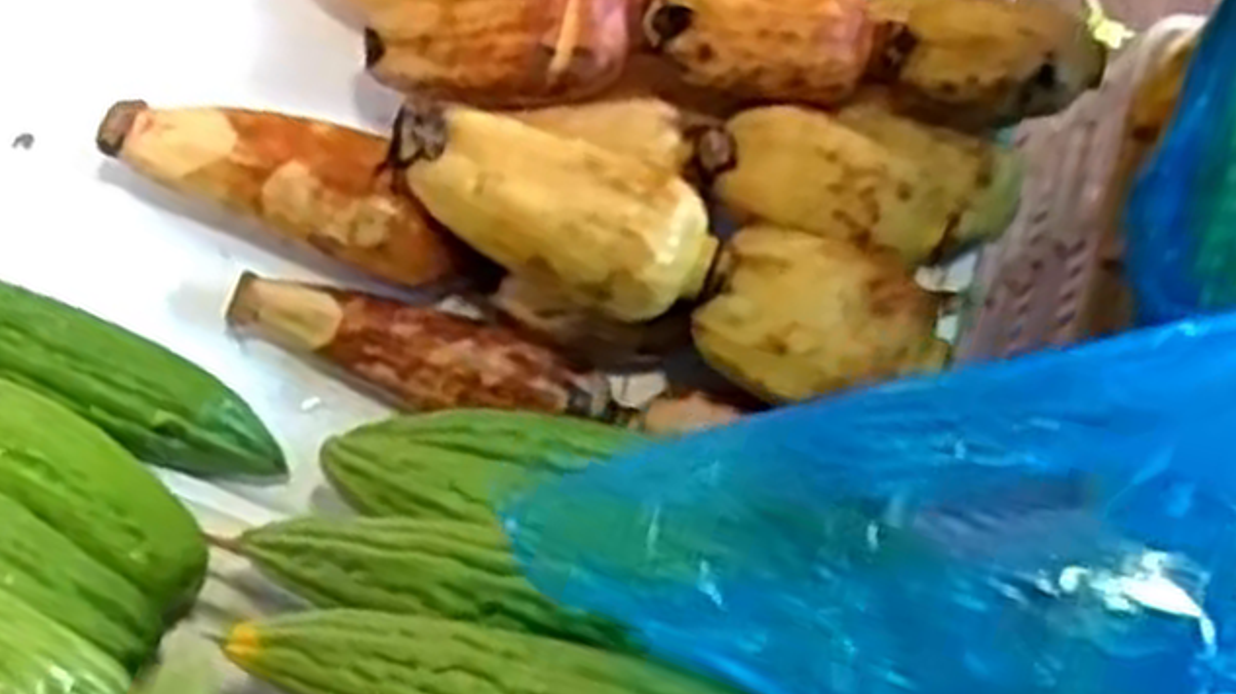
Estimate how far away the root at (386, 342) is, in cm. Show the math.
Opposite edges: (225, 314), (592, 396)
Actual size ≈ 20.0 cm
Size in pixels = sqrt((592 - 225)^2 + (396 - 314)^2) = 376 px
Focal length ≈ 1520 px
Distance from the camera = focal length * actual size / size in pixels = 1520 * 20.0 / 376 = 80.9 cm
